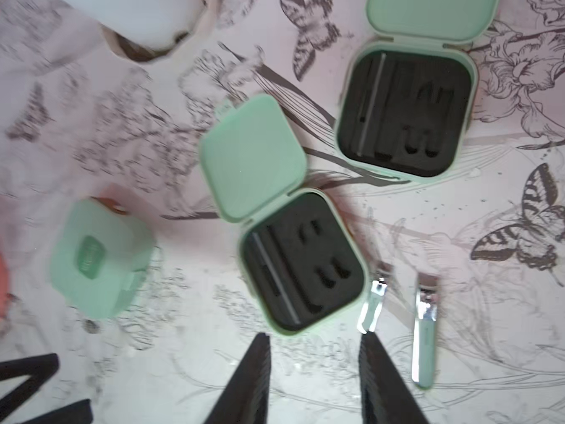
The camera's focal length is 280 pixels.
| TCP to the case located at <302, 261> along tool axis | 5.7 in |
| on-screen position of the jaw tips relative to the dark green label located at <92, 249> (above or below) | Below |
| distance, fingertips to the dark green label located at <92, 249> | 13.3 in |
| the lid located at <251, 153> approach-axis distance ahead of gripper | 8.7 in |
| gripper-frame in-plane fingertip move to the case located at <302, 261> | Left: 0.5 in / down: 3.5 in |
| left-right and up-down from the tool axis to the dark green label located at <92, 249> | Left: 10.0 in / down: 4.4 in |
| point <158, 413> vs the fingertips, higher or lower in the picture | Lower |
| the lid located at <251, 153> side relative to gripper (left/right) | Left |
